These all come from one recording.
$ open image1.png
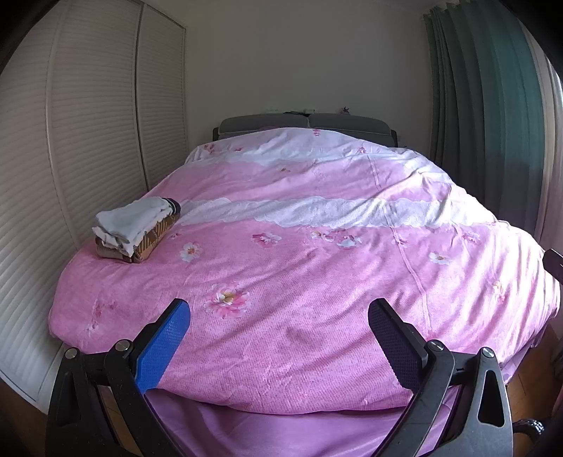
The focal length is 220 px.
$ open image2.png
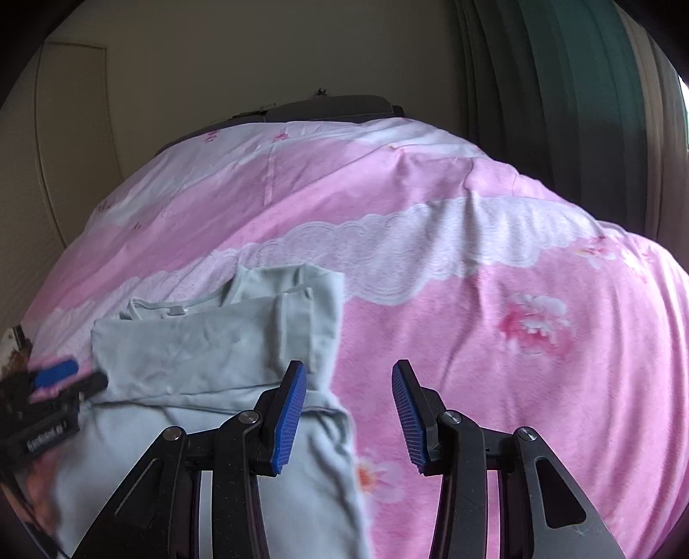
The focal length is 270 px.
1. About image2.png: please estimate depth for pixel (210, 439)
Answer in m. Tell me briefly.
Pixel (210, 439) sits 0.07 m from the camera.
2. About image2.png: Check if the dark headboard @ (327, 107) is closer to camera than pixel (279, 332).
No.
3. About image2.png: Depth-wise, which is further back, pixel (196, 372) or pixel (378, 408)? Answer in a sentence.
Between pixel (196, 372) and pixel (378, 408), the one lying at greater depth is pixel (196, 372).
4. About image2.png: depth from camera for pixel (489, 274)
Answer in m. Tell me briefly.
Looking through the camera, pixel (489, 274) is about 0.22 m away.
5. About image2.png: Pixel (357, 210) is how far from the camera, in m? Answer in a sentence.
As far as I can tell, pixel (357, 210) is 0.32 m from the camera.
